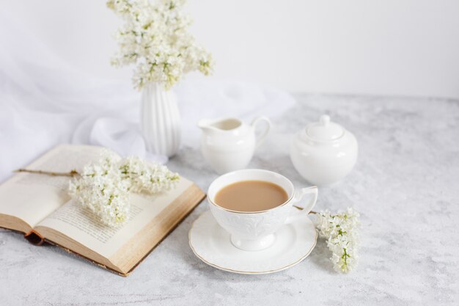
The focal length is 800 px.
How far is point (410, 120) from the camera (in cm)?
128.7
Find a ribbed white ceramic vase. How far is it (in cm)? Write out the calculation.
Location: (160, 120)
Endpoints: (154, 83), (166, 155)
Size in pixels = sqrt((166 - 154)^2 + (155 - 83)^2) = 73 px
Actual size ≈ 10.5 cm
Distance = focal length * actual size / size in pixels = 800 * 10.5 / 73 = 115.1 cm
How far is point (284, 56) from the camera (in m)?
1.423
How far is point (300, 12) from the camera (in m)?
1.369
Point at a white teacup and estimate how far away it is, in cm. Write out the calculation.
Location: (262, 220)
Endpoints: (216, 219), (316, 197)
Size in pixels = sqrt((316 - 216)^2 + (219 - 197)^2) = 102 px
Actual size ≈ 12.0 cm
Distance = focal length * actual size / size in pixels = 800 * 12.0 / 102 = 94.1 cm
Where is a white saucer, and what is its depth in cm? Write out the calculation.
Location: (253, 261)
Endpoints: (191, 246), (314, 245)
Size in pixels = sqrt((314 - 191)^2 + (246 - 245)^2) = 123 px
Actual size ≈ 14.7 cm
Distance = focal length * actual size / size in pixels = 800 * 14.7 / 123 = 95.6 cm
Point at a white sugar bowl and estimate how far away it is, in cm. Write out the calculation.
Location: (323, 152)
Endpoints: (292, 160), (356, 144)
Size in pixels = sqrt((356 - 292)^2 + (160 - 144)^2) = 66 px
Actual size ≈ 8.9 cm
Distance = focal length * actual size / size in pixels = 800 * 8.9 / 66 = 107.9 cm
